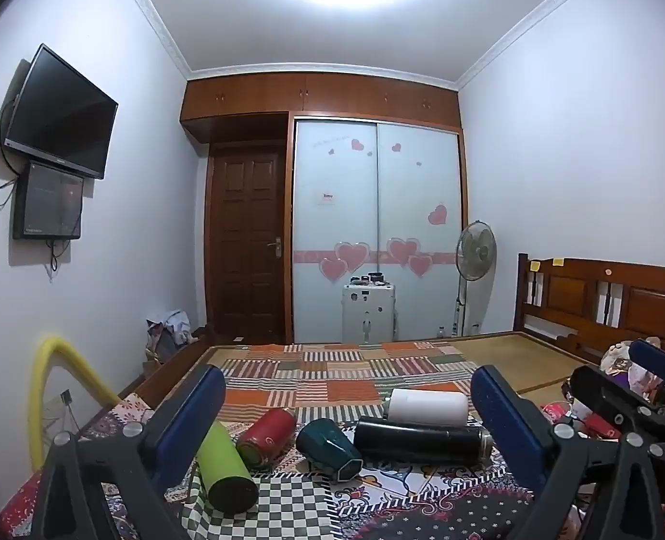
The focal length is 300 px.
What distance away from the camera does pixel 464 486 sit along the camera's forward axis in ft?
0.949

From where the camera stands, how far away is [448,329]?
242.3cm

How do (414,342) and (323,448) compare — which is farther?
(414,342)

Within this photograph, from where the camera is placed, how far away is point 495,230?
1972 millimetres

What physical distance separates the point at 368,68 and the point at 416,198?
129.2cm

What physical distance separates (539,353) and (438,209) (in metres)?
1.508

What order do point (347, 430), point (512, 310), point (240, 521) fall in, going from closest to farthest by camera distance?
point (240, 521)
point (347, 430)
point (512, 310)

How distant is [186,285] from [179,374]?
1.789 m

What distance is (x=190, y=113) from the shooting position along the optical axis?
83.98 inches

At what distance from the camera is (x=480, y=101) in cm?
196.6

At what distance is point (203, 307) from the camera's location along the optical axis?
285.6 cm

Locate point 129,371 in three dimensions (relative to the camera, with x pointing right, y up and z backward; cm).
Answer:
(-127.7, -61.1, -144.4)

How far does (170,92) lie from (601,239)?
10.009 feet

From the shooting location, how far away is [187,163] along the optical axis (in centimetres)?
246.1

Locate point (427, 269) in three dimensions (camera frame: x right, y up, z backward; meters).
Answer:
(0.797, 0.006, -2.396)

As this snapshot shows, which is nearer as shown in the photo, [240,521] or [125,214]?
[240,521]

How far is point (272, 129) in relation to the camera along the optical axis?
2561 millimetres
